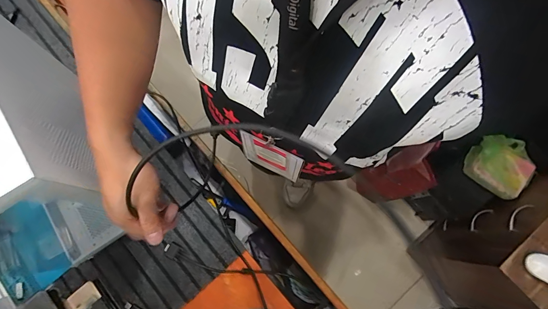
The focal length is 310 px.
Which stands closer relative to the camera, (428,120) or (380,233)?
(428,120)

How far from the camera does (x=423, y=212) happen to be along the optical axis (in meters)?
1.271

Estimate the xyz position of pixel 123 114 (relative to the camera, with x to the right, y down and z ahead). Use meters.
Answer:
(-0.183, -0.048, 0.377)

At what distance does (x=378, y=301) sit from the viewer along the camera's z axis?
1409 millimetres

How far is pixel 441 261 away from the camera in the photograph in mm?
1325

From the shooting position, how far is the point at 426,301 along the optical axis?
4.656 ft

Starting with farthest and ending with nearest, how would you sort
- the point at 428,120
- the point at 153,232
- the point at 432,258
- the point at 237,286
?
the point at 432,258
the point at 237,286
the point at 153,232
the point at 428,120

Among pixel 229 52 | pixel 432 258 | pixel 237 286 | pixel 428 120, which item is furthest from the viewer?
pixel 432 258

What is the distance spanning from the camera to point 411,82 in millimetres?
239

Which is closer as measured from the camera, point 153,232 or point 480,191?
point 153,232

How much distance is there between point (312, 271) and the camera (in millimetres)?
675

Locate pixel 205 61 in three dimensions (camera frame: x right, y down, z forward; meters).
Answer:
(-0.076, -0.102, 0.342)

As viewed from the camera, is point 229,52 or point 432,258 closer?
point 229,52

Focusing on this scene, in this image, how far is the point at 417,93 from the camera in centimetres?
24.4

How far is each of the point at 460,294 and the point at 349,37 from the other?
1.410m

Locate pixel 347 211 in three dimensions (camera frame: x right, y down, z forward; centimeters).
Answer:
(35.1, 27.3, 150.4)

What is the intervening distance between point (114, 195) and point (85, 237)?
38.5cm

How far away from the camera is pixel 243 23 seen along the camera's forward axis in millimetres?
274

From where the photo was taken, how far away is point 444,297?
1.387 m

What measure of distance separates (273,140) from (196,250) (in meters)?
0.403

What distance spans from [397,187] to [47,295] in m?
1.182

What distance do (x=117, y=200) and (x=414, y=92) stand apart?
1.113ft

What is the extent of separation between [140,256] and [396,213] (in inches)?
49.30
